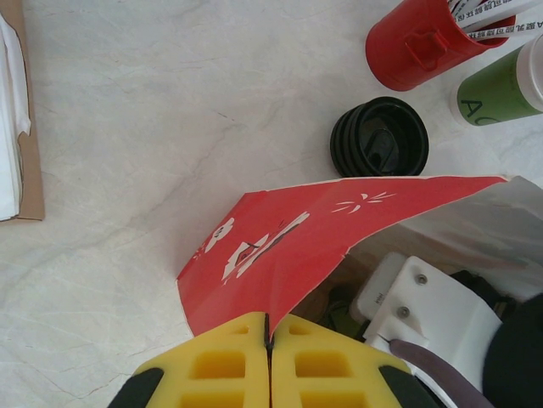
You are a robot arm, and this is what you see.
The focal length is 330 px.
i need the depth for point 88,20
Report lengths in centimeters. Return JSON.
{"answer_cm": 30}
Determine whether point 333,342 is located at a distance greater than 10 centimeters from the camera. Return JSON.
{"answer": false}
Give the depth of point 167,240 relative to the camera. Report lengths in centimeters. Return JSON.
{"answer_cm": 31}
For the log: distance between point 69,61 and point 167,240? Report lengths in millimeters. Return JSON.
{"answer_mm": 182}
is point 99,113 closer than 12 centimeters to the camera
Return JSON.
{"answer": false}
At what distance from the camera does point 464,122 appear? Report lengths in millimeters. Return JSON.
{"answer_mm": 437}
